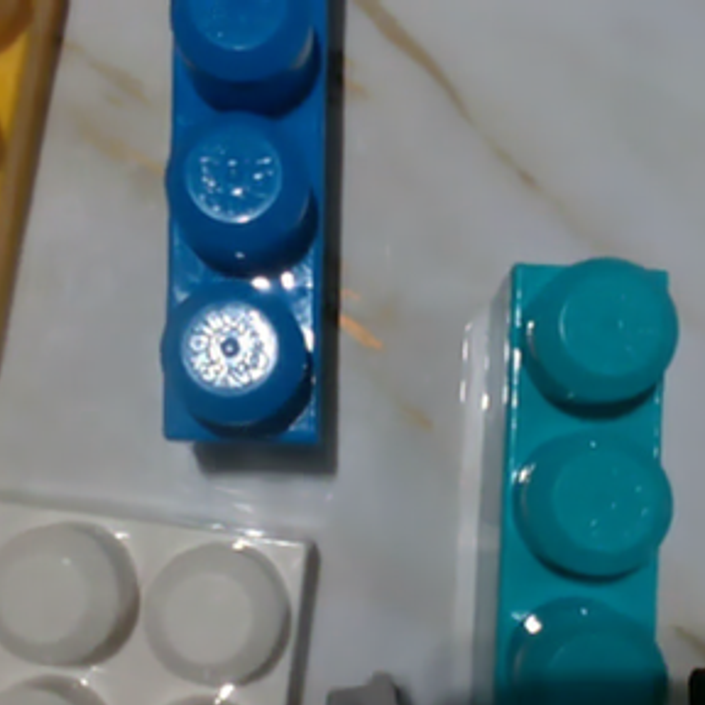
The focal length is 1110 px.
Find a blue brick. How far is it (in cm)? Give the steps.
Pixel: (250, 59)
Opposite edges: (171, 220), (323, 223)
Span in pixels = √((323 - 171)² + (223 - 220)²) = 152 px
Real span ≈ 3.0 cm
Depth = focal length × real span / span in pixels = 1110 × 3.0 / 152 = 21.9 cm
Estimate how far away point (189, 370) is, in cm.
20.3
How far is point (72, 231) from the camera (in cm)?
26.0
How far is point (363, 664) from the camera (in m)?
0.254
